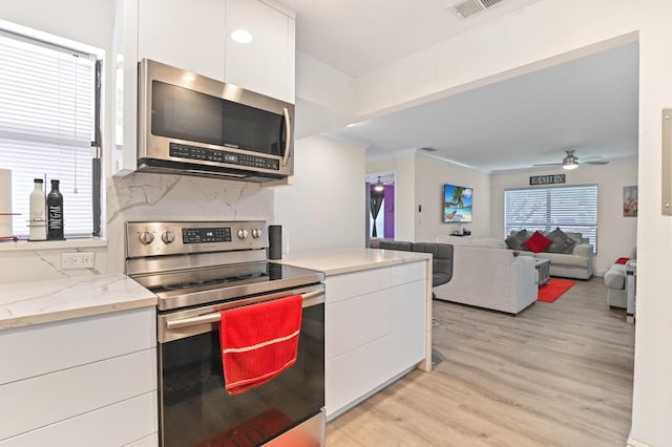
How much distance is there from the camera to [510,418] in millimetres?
2006

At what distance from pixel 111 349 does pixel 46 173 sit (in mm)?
1166

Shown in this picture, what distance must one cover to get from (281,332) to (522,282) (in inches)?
145

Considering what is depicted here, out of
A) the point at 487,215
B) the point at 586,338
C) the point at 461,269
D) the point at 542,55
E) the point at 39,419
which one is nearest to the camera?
the point at 39,419

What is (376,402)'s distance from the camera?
2178 mm

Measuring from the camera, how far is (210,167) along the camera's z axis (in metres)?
1.62

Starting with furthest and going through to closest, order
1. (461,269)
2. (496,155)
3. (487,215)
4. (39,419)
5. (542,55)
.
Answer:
(487,215) > (496,155) > (461,269) > (542,55) > (39,419)

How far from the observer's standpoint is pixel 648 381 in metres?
1.60

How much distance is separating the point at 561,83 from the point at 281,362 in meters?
3.42

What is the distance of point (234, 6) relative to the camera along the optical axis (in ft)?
5.62

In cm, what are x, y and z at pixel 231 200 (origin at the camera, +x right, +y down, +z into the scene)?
(-66, -14, 209)

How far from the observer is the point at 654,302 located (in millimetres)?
1573

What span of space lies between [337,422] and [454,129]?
158 inches

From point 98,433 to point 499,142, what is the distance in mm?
5829

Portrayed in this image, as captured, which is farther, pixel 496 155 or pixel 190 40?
pixel 496 155

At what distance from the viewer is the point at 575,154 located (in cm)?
618

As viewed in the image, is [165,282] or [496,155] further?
[496,155]

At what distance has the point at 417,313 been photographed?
250 centimetres

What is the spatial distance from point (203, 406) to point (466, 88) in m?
2.36

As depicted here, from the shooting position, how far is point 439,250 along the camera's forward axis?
3.26 meters

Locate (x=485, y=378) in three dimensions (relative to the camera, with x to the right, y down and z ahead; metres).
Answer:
(1.13, 1.16, 2.50)

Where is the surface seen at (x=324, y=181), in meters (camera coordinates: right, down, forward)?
(-0.14, -0.53, 4.12)

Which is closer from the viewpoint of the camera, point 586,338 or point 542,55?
point 542,55
